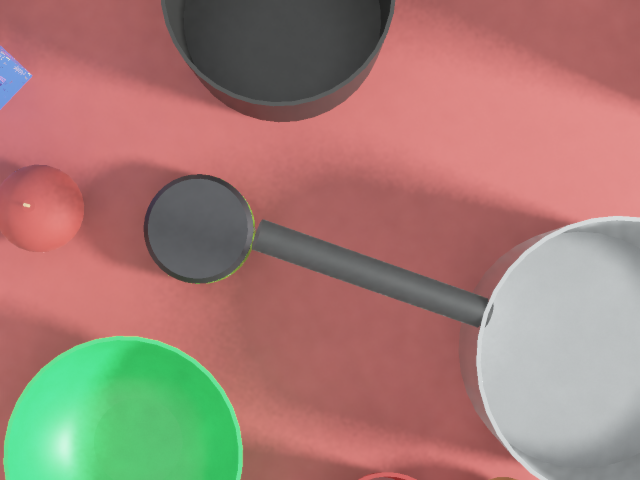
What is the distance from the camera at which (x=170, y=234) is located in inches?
32.29

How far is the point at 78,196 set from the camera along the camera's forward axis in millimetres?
818

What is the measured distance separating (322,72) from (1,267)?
301 millimetres

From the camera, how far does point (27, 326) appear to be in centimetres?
85.2

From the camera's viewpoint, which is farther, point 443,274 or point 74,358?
point 443,274

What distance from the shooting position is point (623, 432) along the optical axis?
2.777 ft

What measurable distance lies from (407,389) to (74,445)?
10.51 inches

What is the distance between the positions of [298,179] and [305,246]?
151 millimetres

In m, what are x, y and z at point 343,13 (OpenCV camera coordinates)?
(0.019, -0.182, 0.858)

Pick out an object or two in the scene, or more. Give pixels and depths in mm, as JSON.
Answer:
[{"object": "can", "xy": [199, 229], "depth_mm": 820}]

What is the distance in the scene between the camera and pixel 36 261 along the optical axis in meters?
0.85

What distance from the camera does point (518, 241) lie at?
85.6 cm

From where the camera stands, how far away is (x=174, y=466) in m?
0.84

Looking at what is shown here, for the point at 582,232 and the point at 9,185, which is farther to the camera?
the point at 582,232

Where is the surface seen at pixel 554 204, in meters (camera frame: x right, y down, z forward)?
(0.189, -0.029, 0.857)

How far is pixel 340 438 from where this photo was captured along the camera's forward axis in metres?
0.85

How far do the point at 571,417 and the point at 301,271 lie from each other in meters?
0.24

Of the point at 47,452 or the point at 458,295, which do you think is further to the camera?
the point at 47,452
